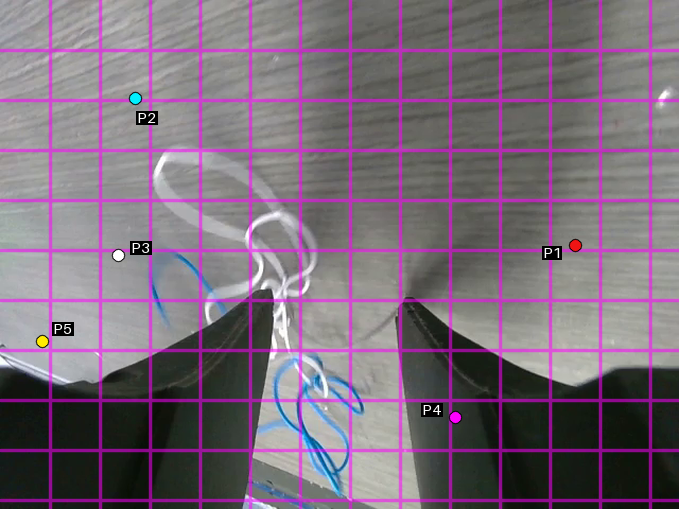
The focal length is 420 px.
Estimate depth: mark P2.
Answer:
~15.1 cm.
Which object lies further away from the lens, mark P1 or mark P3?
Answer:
Mark P3.
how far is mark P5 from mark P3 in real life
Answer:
~32.5 cm.
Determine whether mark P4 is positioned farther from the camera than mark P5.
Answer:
No.
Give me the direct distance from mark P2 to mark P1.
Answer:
~15.4 cm.
